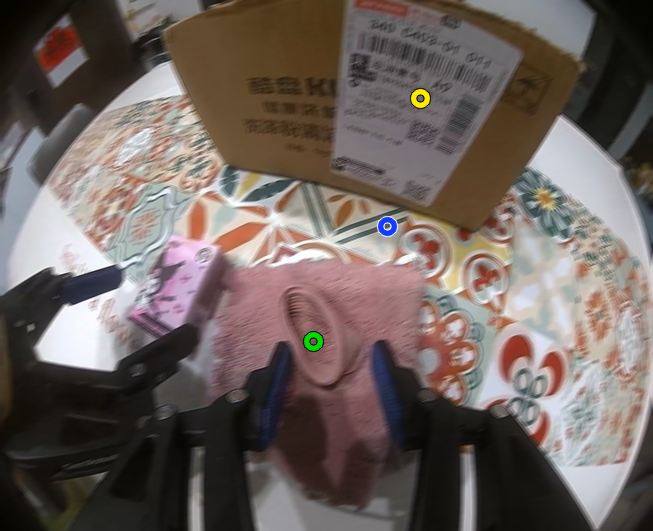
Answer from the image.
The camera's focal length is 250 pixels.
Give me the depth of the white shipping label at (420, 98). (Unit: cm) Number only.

9.0

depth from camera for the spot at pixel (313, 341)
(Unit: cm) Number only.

13.1

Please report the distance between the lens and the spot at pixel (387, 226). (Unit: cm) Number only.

17.7

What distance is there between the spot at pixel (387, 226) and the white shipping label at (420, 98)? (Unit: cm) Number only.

9.8

